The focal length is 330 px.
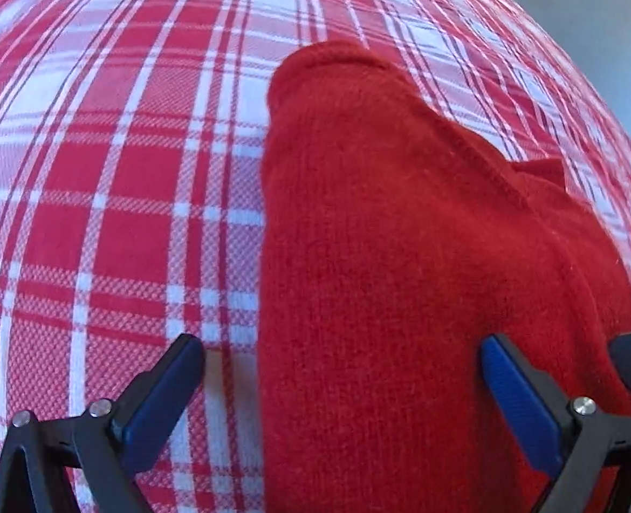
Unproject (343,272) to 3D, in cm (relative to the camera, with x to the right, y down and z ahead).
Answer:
(0.8, 0.5, 9.6)

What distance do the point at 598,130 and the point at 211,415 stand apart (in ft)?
2.039

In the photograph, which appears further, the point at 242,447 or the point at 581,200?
the point at 581,200

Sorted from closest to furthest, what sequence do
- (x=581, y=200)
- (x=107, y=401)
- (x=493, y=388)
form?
(x=107, y=401)
(x=493, y=388)
(x=581, y=200)

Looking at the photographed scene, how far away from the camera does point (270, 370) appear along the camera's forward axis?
9.1cm

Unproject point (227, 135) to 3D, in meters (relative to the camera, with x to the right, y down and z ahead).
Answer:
(-0.048, -0.063, 0.162)

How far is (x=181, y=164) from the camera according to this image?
148 millimetres

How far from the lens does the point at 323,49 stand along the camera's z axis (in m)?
0.135

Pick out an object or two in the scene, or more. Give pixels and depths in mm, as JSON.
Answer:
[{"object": "bed", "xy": [96, 156], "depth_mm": 136}, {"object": "red knitted sweater", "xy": [403, 284], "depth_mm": 97}]

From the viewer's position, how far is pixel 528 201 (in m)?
0.139

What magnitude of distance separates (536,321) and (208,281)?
13.1 cm

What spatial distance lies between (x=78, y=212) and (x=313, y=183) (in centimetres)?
10.9

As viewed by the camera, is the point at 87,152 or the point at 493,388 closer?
the point at 493,388

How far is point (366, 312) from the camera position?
0.303 feet

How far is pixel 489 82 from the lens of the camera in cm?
27.7

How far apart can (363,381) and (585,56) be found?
2.210 metres

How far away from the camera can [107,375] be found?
10.1 cm

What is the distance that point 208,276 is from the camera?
0.423 feet
